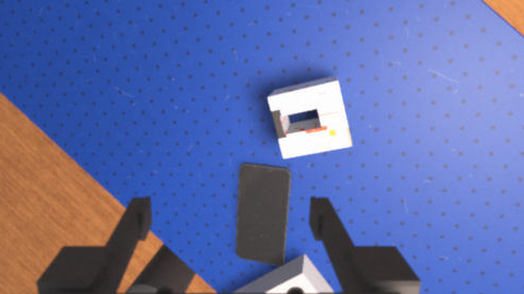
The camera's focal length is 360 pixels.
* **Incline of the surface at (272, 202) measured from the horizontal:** 0 deg
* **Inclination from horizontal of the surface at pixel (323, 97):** 0 deg
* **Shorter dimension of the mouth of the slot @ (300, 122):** 0.024m
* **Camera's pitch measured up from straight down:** 20 deg
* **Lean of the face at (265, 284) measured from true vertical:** 0 deg
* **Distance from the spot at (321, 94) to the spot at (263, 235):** 0.241m
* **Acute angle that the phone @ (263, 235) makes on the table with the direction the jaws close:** 88 deg
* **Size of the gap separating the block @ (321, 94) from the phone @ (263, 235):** 0.033m
